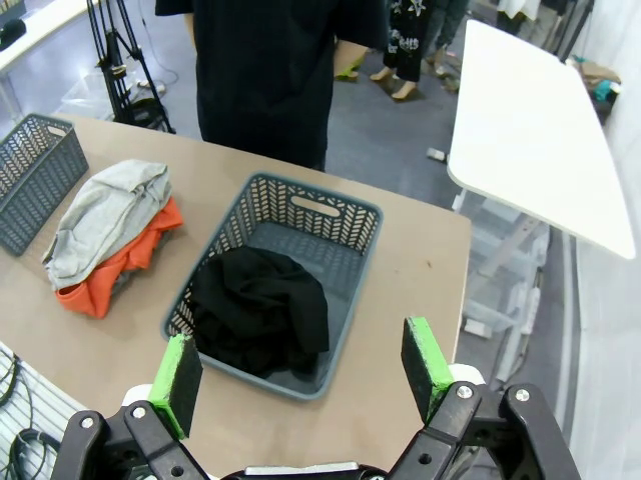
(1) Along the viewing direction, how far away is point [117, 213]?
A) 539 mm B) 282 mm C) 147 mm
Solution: A)
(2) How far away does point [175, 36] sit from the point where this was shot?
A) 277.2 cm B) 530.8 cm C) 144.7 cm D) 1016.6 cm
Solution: A)
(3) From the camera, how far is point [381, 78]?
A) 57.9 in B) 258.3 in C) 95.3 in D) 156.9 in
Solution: C)
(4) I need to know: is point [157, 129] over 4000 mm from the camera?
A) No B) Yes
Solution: A)
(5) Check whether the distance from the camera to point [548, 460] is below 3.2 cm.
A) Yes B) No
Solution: B)
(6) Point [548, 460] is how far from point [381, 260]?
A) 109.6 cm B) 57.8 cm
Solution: B)
